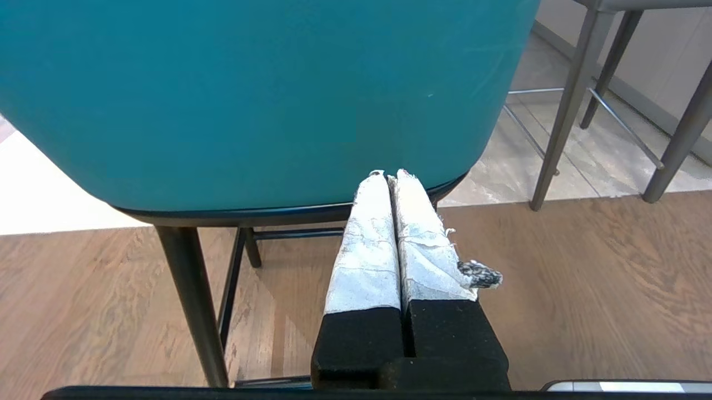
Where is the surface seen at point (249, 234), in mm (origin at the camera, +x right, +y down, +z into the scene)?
(-254, 71, 861)

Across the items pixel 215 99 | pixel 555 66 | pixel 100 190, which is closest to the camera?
pixel 215 99

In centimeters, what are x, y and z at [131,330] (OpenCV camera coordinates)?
(-52.8, 29.9, 84.3)

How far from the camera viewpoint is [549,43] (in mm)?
2052

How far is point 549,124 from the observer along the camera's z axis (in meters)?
1.433

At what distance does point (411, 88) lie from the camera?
0.216 metres

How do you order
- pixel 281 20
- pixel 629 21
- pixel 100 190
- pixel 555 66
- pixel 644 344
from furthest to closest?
pixel 555 66
pixel 629 21
pixel 644 344
pixel 100 190
pixel 281 20

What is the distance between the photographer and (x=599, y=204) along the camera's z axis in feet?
3.571

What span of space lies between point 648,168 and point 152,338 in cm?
157.0

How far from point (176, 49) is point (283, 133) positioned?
0.244 ft

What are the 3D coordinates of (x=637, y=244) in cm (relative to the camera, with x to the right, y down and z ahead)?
(77.0, 11.1, 97.3)

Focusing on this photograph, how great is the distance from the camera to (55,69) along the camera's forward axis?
0.628 ft

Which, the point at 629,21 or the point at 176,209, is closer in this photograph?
the point at 176,209

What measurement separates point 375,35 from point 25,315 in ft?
3.731

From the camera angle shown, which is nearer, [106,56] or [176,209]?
[106,56]

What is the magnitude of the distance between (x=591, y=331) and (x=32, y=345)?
1274mm

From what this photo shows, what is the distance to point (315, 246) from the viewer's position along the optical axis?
39.86 inches

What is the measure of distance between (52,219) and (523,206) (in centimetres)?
147.0

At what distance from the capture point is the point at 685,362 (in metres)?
0.746

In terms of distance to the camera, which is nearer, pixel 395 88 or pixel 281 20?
pixel 281 20

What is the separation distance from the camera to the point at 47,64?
7.47 inches

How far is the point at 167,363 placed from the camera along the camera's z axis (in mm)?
784

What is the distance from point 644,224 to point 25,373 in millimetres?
1595
